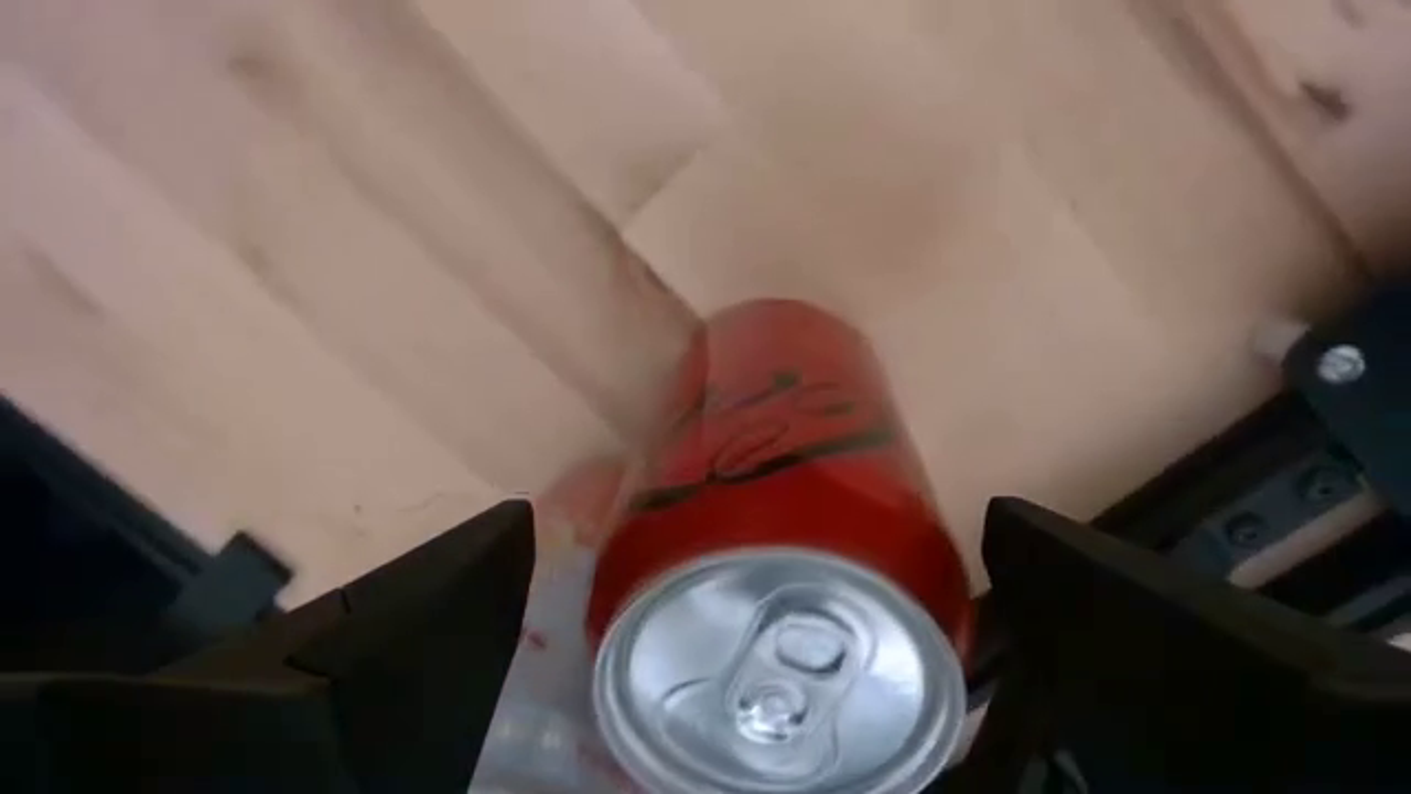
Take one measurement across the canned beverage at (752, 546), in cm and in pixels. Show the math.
True size: about 4.9 cm
Endpoints: (602, 546), (953, 546)
Size in pixels = 953 - 602 = 351 px
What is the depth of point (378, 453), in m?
0.232
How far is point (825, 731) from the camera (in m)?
0.094
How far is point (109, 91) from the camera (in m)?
0.200
